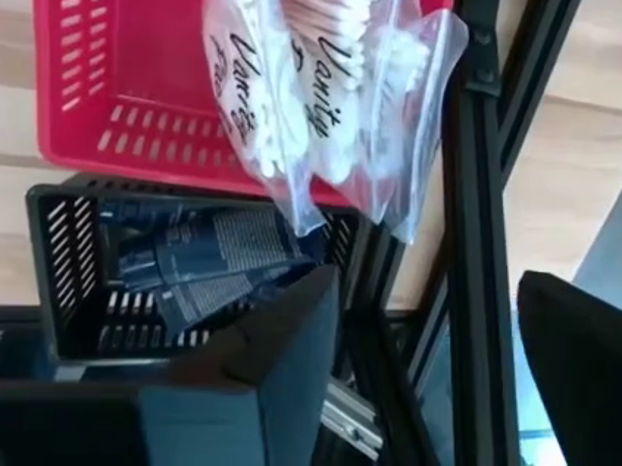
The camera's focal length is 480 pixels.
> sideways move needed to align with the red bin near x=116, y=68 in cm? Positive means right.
-14.1
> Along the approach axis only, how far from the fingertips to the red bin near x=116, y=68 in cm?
14.3
